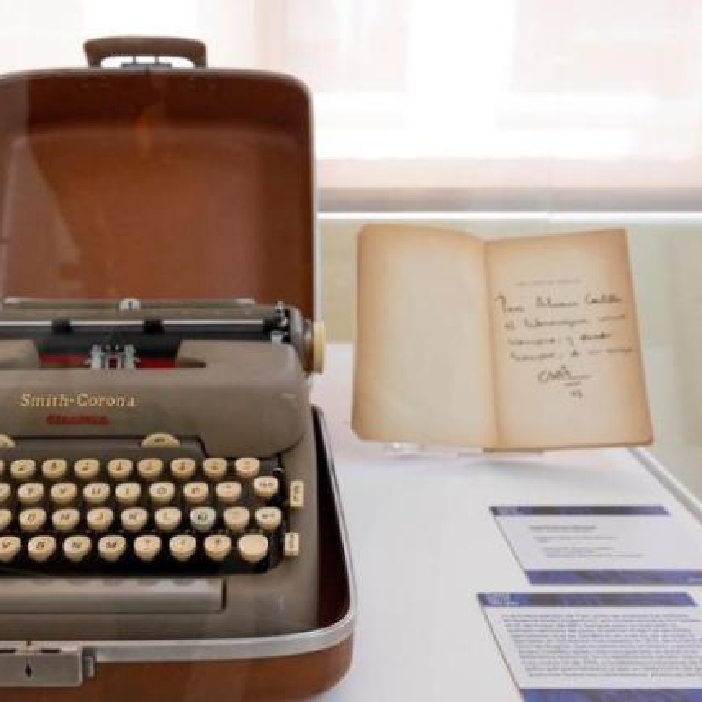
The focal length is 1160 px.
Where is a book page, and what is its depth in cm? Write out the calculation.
Location: (423, 339)
Opposite edges: (414, 228), (429, 442)
Size in pixels = √((429 - 414)² + (442 - 228)²) = 215 px
Real size ≈ 17.7 cm
Distance from the camera = focal length · real size / size in pixels = 1160 · 17.7 / 215 = 95.5 cm
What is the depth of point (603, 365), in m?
0.932
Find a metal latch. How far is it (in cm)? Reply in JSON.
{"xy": [30, 666], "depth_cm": 61.3}
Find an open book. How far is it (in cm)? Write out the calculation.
Location: (498, 339)
Opposite edges: (360, 326), (639, 359)
Size in pixels = √((639 - 360)² + (359 - 326)²) = 281 px
Real size ≈ 22.9 cm
Distance from the camera = focal length · real size / size in pixels = 1160 · 22.9 / 281 = 94.5 cm
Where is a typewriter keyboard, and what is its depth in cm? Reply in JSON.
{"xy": [72, 509], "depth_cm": 67.1}
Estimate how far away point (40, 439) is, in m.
0.714
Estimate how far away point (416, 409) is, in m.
0.957
